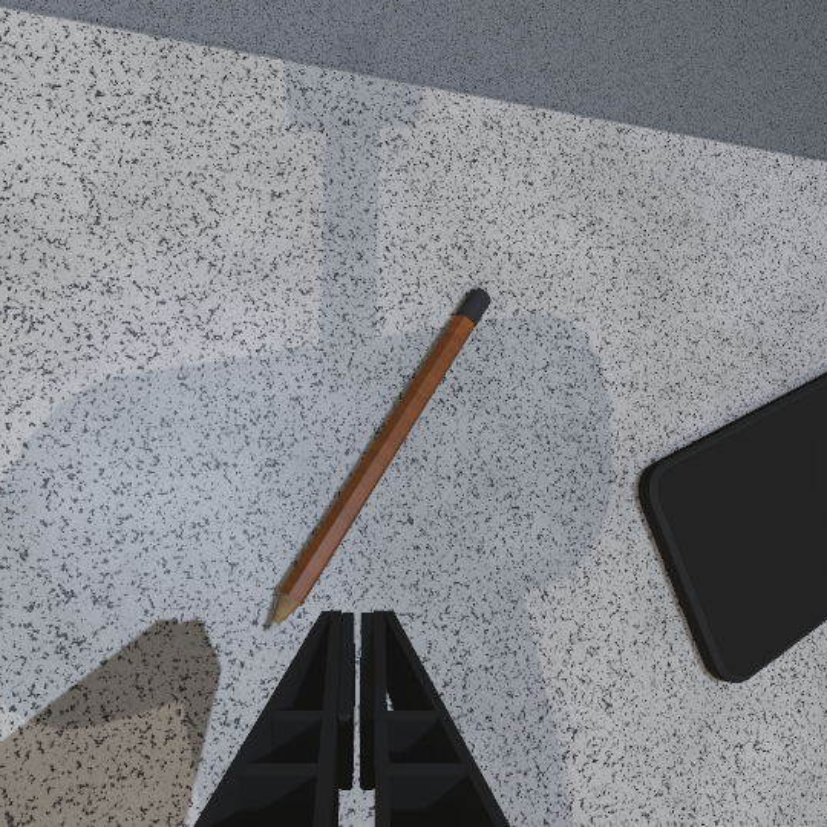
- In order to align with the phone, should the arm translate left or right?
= right
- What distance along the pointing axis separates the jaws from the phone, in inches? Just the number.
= 5.0
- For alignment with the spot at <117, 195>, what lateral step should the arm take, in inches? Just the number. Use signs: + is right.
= -2.5
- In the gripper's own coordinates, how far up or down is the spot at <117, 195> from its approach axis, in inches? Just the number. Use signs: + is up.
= +2.1
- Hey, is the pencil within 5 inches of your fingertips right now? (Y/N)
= Y.
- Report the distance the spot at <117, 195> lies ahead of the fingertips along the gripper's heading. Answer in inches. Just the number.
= 4.2
